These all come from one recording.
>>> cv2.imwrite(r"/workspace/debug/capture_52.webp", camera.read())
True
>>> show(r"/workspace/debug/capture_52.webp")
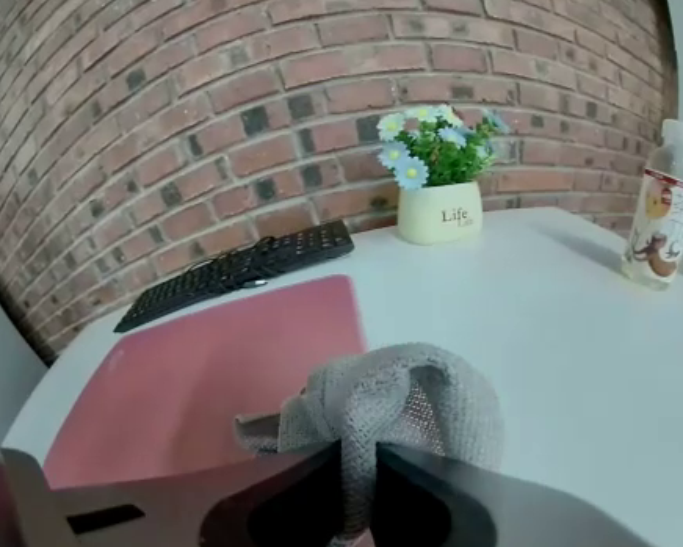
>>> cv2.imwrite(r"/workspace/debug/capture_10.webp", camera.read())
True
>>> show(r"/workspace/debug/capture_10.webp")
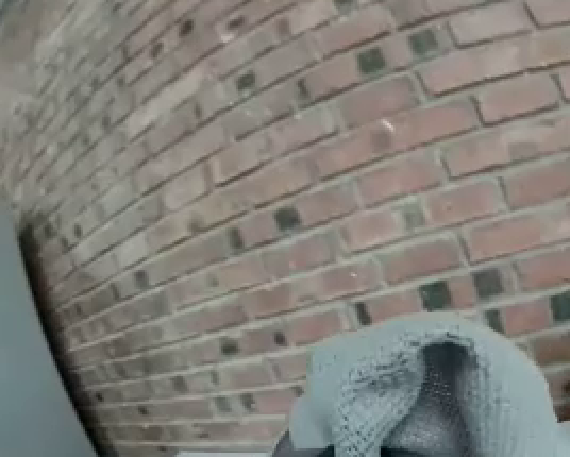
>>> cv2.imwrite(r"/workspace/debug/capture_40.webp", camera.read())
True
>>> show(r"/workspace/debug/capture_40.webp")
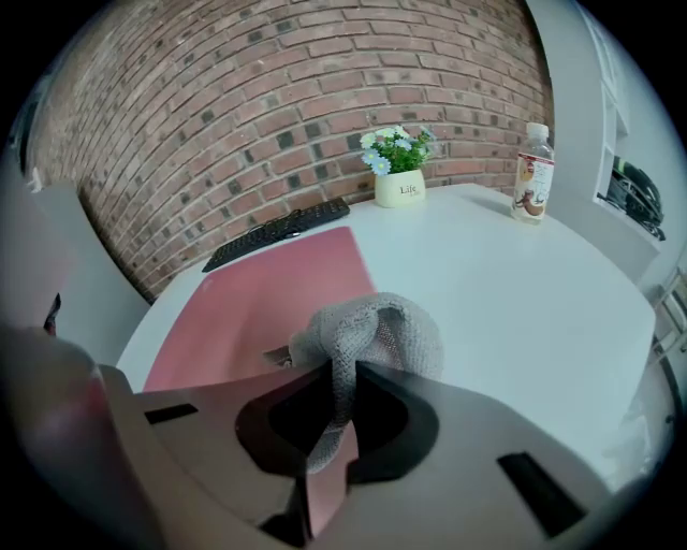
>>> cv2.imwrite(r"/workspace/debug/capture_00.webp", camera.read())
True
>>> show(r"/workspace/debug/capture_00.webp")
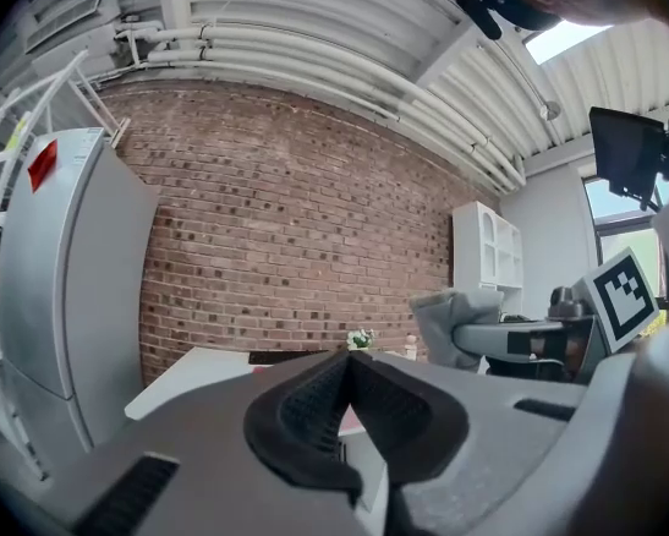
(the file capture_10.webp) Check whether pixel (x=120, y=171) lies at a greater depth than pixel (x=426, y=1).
Yes.

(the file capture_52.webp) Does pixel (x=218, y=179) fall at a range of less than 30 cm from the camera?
No.

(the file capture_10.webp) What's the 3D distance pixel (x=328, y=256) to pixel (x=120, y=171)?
49.0 cm.

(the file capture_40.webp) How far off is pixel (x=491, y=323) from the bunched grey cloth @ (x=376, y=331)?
11.0 cm.

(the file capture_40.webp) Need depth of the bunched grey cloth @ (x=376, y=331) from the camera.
10.0 cm.

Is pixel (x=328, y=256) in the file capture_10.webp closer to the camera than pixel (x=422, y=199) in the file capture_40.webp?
No.

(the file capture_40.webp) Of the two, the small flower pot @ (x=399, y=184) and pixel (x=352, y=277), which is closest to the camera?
Pixel (x=352, y=277).

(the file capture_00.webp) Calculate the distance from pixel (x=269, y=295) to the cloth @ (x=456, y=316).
96.0 cm.

